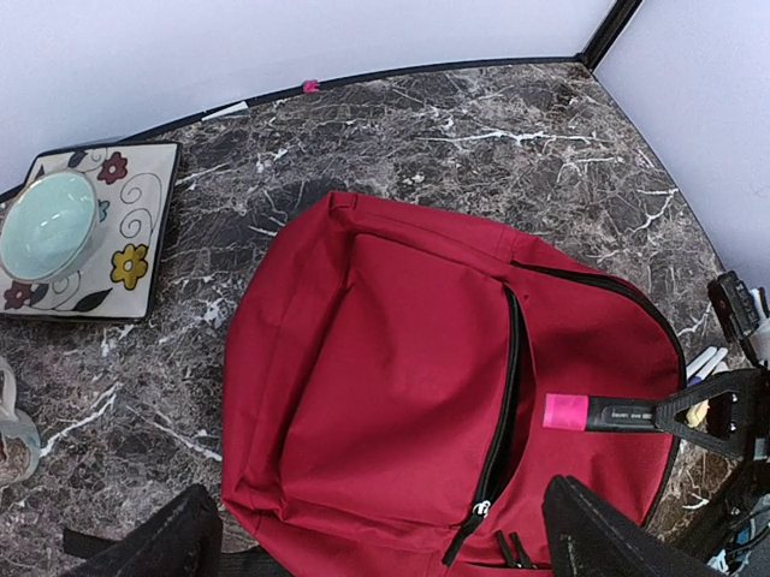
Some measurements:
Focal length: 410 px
the flowered square plate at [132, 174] vertical alignment error from the gripper's centerline, hand camera ... Up 5 centimeters
the bag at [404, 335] left/right of gripper ... Right
the black zipper at [487, 489] distance (gripper tips) ... 23 centimeters
forward gap from the jaw tips along the gripper's axis to the bag ... 22 centimeters
fingertips to the flowered square plate along approach axis ... 34 centimeters
